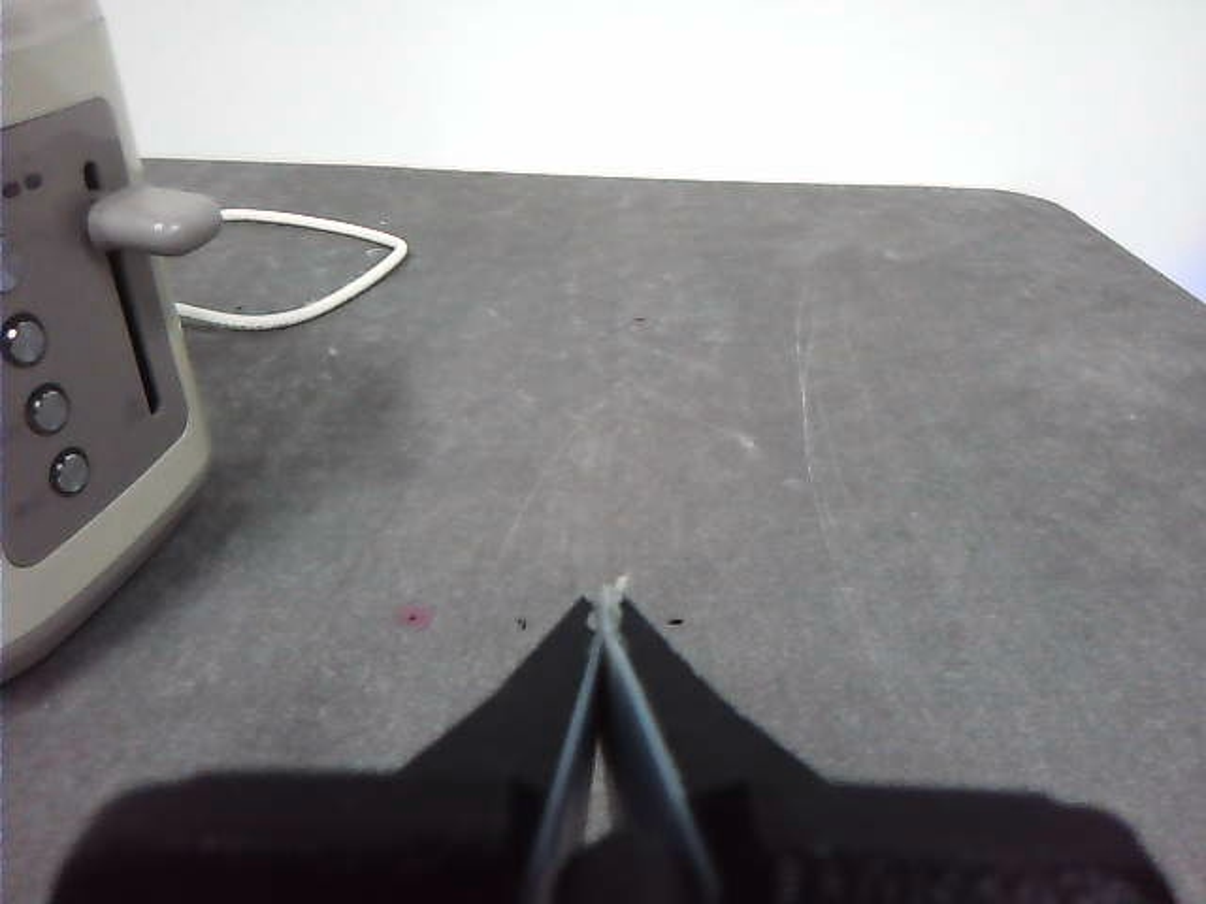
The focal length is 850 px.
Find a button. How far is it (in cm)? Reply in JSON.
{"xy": [48, 409], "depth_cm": 22.9}
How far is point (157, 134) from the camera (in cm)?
69.3
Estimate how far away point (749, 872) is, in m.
0.057
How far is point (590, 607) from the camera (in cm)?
12.8
